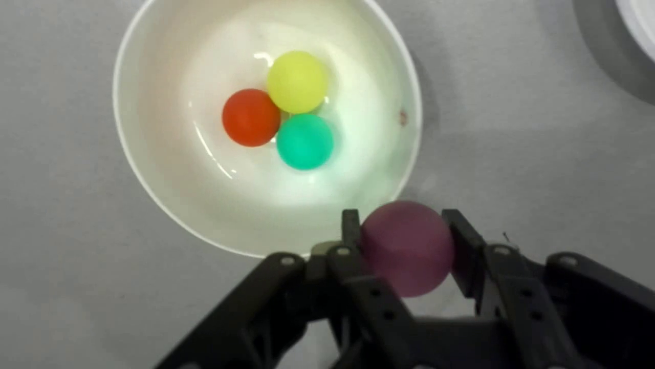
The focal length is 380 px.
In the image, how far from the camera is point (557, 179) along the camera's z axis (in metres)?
0.28

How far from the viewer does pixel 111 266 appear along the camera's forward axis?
364 millimetres

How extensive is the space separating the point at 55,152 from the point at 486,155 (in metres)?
0.35

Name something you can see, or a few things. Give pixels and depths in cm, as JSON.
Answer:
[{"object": "plum-coloured ball", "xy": [408, 253], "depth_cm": 14.1}]

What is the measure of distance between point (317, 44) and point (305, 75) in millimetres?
27

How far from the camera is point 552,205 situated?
28.8 cm

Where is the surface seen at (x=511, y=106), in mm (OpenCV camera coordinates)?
(128, -56, 263)

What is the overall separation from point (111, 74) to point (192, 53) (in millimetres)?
88

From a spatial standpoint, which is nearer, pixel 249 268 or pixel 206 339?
pixel 206 339

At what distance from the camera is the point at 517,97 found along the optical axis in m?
0.26

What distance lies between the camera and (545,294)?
9.7cm

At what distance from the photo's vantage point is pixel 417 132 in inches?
8.00

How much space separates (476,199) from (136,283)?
325mm

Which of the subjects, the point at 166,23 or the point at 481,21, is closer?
the point at 166,23

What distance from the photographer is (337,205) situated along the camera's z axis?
0.27m

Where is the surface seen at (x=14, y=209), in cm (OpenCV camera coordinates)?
(-29.4, 2.3, 35.1)

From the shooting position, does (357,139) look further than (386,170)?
Yes

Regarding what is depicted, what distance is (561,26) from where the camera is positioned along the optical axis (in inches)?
9.48
